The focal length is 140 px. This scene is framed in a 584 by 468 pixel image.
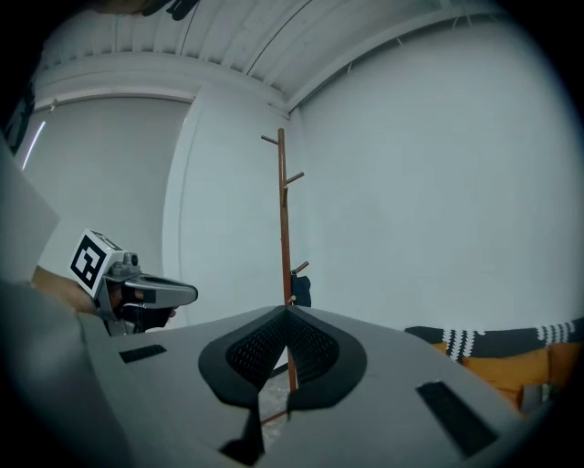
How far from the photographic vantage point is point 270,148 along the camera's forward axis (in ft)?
3.565

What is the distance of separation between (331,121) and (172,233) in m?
1.442

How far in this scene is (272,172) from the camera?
42.14 inches

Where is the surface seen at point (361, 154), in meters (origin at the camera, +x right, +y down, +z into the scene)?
(0.476, -0.551, 0.805)

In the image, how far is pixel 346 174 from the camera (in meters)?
0.898

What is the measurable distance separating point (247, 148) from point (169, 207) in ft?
2.361

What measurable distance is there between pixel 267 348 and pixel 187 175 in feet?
3.300

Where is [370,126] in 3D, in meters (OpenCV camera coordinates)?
(0.542, -0.752, 0.737)

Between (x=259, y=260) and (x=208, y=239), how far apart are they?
1.185 ft

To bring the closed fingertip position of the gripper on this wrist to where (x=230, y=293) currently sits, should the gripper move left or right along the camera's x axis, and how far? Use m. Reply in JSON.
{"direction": "left", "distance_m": 0.381}

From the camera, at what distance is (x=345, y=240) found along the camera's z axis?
907 mm

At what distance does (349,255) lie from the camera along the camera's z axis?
0.879 metres

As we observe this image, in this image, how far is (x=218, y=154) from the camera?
0.830 metres

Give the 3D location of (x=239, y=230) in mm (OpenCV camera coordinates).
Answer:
(-346, -26, 873)

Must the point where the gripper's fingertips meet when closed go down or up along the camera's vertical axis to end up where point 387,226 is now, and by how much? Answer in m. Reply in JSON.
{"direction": "up", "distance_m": 0.102}

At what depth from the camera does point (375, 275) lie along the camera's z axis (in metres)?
0.743

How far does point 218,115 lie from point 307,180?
937 mm

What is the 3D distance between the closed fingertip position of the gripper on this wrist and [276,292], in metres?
0.952

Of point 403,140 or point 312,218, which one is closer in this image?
point 403,140

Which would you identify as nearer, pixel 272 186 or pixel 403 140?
pixel 403 140

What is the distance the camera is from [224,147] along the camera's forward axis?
854mm

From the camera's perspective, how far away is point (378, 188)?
2.423 feet

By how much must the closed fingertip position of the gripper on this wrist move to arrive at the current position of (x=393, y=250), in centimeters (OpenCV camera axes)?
(57.9, 3.8, 56.5)

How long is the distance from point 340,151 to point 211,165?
3.077 feet

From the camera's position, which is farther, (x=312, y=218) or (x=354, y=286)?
(x=312, y=218)
